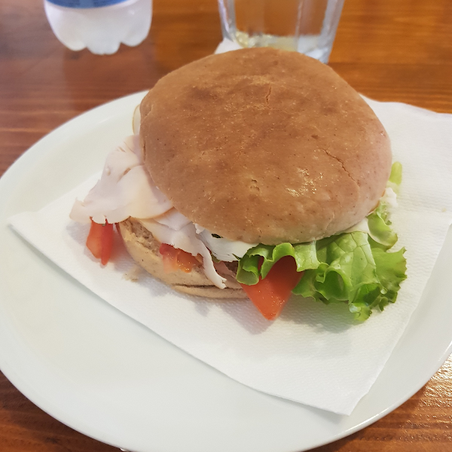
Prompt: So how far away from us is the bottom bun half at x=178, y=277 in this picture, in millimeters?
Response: 278 mm

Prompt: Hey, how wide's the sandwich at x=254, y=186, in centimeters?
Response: 11.9 cm

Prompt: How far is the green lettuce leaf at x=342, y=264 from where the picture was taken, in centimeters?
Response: 25.5 cm

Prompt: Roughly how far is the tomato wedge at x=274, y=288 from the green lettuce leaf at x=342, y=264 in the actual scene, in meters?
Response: 0.030 m

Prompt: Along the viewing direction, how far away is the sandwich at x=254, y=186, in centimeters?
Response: 25.1 cm

